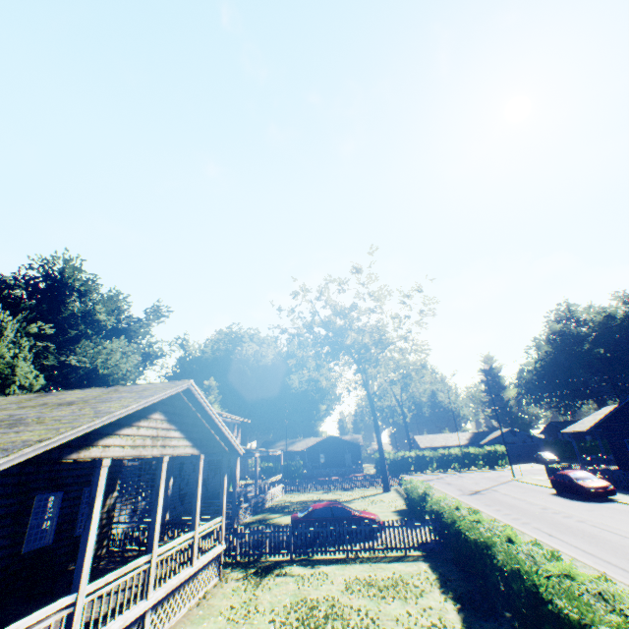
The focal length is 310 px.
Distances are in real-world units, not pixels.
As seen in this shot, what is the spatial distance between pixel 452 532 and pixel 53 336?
45119mm

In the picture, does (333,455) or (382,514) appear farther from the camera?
(333,455)

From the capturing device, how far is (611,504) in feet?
65.7

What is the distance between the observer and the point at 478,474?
4169cm

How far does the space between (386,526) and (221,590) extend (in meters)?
7.13

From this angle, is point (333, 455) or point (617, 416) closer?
point (617, 416)

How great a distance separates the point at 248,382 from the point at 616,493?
6542 cm

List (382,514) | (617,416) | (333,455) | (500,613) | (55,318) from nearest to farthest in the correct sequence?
1. (500,613)
2. (382,514)
3. (617,416)
4. (55,318)
5. (333,455)

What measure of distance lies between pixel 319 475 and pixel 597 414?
41415mm

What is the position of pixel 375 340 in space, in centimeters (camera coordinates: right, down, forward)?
(565, 240, 2894)

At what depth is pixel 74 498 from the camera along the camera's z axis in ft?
39.0

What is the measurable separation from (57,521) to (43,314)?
108 ft

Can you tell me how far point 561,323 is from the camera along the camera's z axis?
73750 millimetres

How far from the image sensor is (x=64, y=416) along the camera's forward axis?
6.82 metres

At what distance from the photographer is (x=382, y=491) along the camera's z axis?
31.9 meters

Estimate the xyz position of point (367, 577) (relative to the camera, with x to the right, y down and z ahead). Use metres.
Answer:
(1.92, 9.59, 11.47)

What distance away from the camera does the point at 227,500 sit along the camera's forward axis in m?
25.0

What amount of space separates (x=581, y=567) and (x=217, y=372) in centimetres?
7679

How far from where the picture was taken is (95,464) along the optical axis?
23.4 feet

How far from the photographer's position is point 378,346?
31734mm

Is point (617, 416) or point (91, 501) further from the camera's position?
point (617, 416)

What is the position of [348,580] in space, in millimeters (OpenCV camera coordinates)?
(1220, 9569, 11320)

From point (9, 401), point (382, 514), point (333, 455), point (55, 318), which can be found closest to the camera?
point (9, 401)
